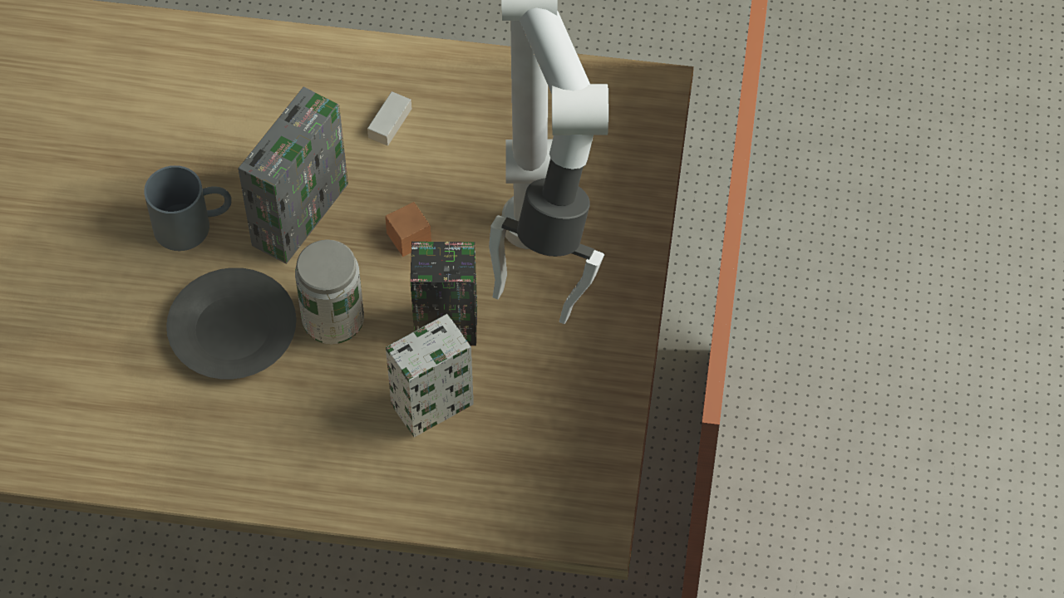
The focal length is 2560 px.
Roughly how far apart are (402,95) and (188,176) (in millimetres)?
356

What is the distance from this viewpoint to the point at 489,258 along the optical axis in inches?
140.36

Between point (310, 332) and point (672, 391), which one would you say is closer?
point (310, 332)

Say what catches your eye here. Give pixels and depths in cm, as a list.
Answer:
- cube (407, 227): 353.7 cm

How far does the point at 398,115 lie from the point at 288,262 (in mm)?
277

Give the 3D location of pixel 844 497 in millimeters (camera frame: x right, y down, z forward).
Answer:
(525, 335, 4303)

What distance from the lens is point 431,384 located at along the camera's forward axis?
333.0 centimetres

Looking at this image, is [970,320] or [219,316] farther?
[970,320]

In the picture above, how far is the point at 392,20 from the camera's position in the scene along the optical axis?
15.818 feet

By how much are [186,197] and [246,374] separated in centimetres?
30.0

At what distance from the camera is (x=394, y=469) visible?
3396 mm

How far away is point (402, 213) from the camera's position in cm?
354.9

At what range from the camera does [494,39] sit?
188.89 inches

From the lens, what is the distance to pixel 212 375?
11.314ft

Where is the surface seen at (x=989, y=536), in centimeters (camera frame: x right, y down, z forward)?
(76.3, 39.7, 426.6)

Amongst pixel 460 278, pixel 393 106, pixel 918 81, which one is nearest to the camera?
pixel 460 278

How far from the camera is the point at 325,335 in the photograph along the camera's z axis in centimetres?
347.0

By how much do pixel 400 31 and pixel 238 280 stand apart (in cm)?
137.1
